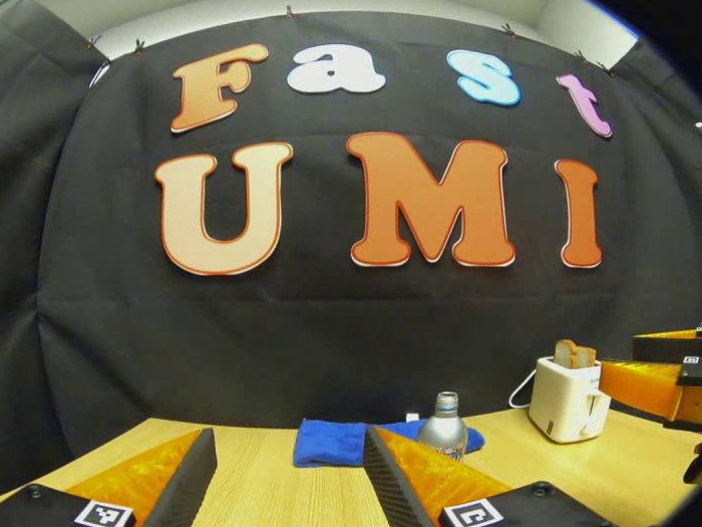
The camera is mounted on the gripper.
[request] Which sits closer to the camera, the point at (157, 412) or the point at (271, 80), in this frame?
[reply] point at (157, 412)
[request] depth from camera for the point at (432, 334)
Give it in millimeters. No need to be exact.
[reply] 636
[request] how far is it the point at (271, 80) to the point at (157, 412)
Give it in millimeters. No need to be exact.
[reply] 967
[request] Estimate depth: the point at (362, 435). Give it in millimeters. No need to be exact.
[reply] 522
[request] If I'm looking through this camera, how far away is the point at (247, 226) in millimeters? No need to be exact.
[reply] 627
